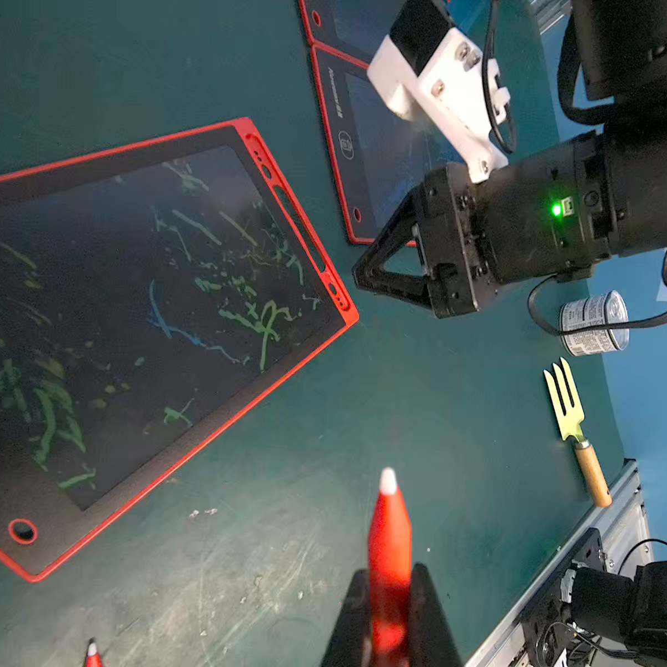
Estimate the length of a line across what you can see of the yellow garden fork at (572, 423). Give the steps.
True size ≈ 18.6 cm
Opposite edges: (554, 364), (598, 506)
Apparent size = sqrt((598 - 554)^2 + (506 - 364)^2) = 149 px
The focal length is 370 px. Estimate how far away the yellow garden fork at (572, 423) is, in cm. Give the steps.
Depth = focal length * true size / apparent size = 370 * 18.6 / 149 = 46.2 cm
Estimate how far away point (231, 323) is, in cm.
22.0
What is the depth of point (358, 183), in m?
0.296
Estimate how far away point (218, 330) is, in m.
0.215
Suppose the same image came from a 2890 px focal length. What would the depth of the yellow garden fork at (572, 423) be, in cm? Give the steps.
Depth = focal length * true size / apparent size = 2890 * 18.6 / 149 = 360.8 cm
